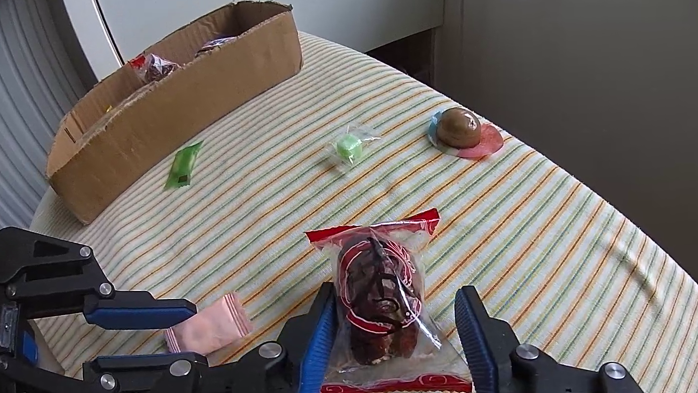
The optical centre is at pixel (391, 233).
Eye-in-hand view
Query: Relative to the camera, what is the 3D location of the small green candy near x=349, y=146? Give three values in inches along the axes x right, y forward, z up.
Result: (-1.1, 7.0, 1.5)
Query: I need the 3D location of the brown round sweet in the camera's coordinate frame (x right, y forward, z up). What is it in inches?
Result: (1.5, 7.2, 2.1)
